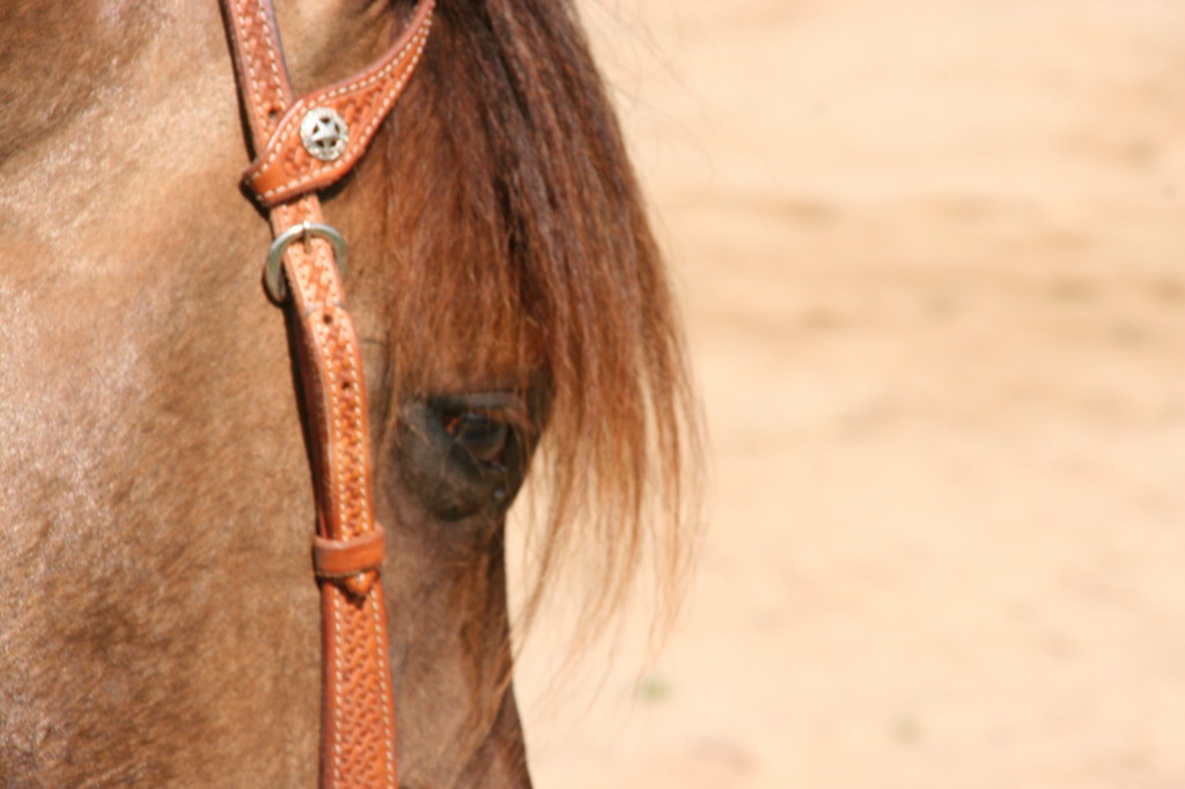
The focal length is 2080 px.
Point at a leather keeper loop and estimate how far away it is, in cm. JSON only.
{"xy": [347, 554], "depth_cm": 62.6}
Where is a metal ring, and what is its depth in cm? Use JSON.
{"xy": [284, 243], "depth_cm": 61.4}
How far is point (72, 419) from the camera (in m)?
0.603
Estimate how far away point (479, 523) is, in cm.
68.0
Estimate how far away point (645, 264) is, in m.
0.688
